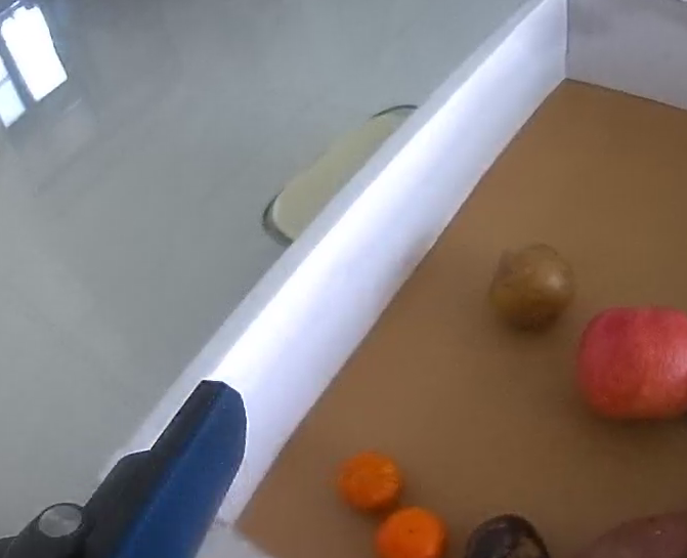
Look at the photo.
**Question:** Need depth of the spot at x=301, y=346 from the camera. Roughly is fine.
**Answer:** 0.31 m

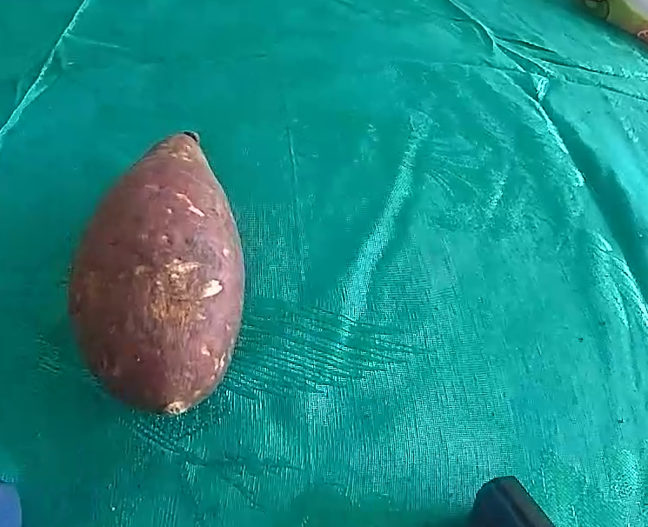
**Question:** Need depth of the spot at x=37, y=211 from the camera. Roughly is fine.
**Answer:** 0.16 m

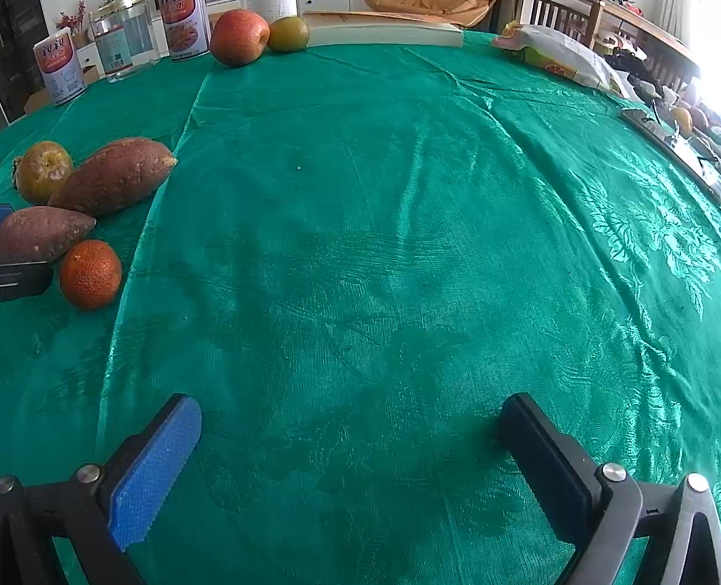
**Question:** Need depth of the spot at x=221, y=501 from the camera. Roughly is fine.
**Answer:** 0.09 m

